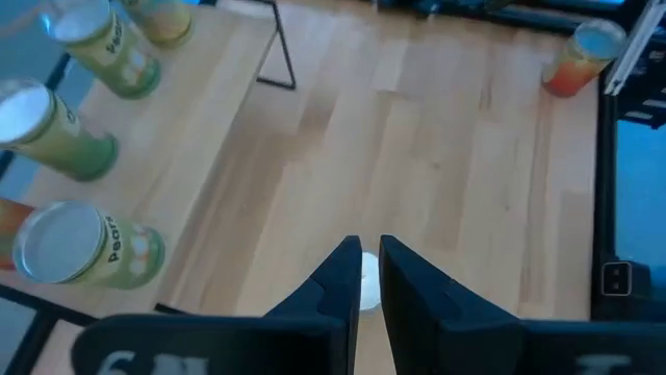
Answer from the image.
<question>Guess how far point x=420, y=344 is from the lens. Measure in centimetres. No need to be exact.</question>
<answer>7</answer>
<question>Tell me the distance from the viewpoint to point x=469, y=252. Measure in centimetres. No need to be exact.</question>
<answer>49</answer>
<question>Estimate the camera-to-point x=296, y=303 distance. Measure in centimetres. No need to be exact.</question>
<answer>6</answer>
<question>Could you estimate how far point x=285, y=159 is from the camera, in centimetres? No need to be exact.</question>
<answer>55</answer>
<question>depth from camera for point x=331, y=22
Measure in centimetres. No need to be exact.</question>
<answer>64</answer>
